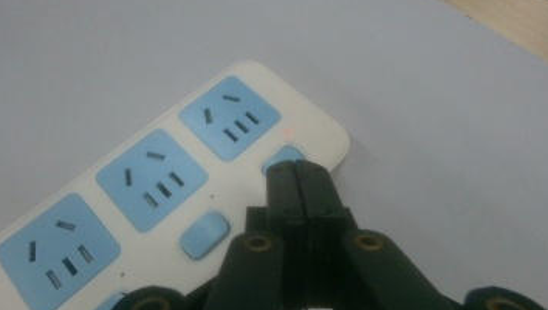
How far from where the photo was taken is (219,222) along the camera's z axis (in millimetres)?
125

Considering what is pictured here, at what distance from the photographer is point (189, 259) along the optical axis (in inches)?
4.71

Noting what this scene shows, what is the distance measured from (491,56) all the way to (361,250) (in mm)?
203

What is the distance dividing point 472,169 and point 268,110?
0.368 feet

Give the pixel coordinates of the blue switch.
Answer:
(282,160)

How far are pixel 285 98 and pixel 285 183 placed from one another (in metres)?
0.07

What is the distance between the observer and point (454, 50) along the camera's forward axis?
215 millimetres

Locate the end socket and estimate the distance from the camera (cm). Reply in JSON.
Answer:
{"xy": [229, 117], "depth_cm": 14.9}

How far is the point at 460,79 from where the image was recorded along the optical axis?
0.20 metres

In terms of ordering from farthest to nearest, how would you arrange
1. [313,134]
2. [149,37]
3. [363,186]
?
[149,37], [363,186], [313,134]

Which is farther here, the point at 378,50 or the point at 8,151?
the point at 378,50

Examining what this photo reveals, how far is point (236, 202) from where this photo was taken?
13.0 cm

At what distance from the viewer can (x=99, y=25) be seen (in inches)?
8.37

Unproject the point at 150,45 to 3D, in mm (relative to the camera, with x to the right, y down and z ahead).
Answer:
(-76, -67, 207)

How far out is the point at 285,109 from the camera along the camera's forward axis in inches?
6.00

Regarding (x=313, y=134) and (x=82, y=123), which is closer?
(x=313, y=134)

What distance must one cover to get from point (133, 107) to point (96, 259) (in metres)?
0.09

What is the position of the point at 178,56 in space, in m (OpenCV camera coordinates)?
(-0.058, -0.059, 0.203)

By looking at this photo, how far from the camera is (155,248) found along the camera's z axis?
0.395 ft
